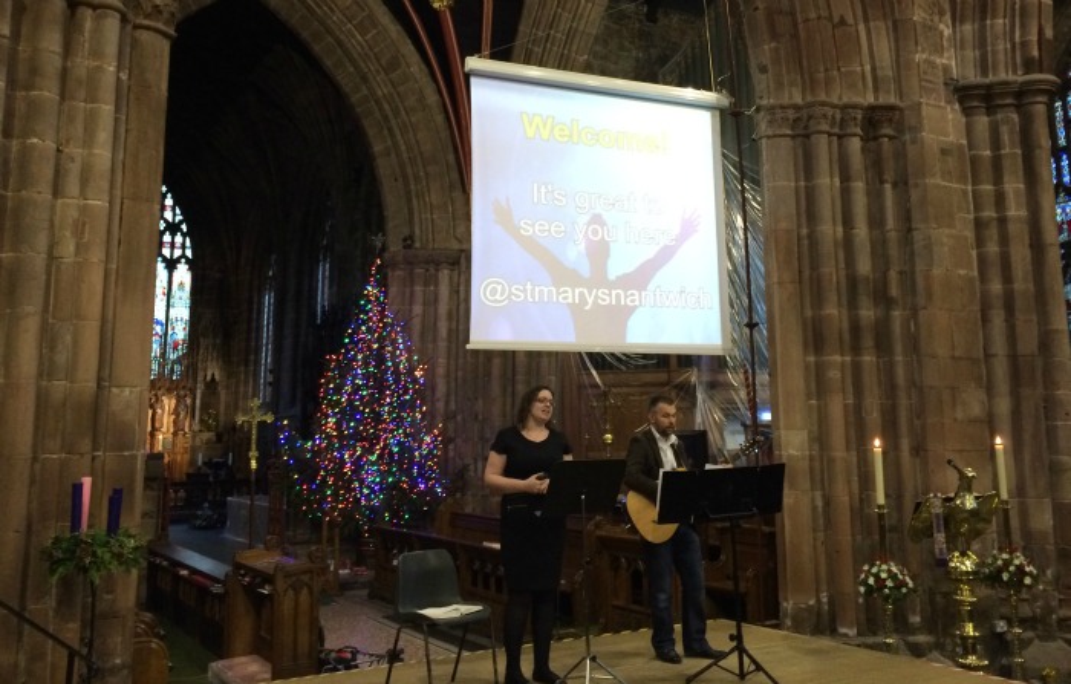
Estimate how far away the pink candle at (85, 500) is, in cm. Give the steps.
Edges: (86, 476), (86, 531)
Actual size: about 28.4 cm
Apparent size = 531 - 476 = 55 px
Focal length: about 850 px
Distance = focal length * actual size / apparent size = 850 * 28.4 / 55 = 438.9 cm
